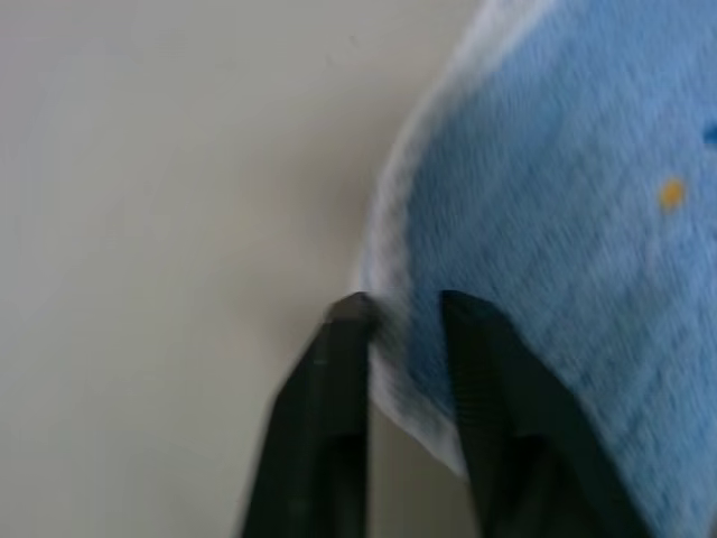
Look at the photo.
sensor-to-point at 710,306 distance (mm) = 95
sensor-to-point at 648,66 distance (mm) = 116
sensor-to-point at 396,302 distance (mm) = 94
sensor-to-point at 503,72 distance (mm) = 119
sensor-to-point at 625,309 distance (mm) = 99
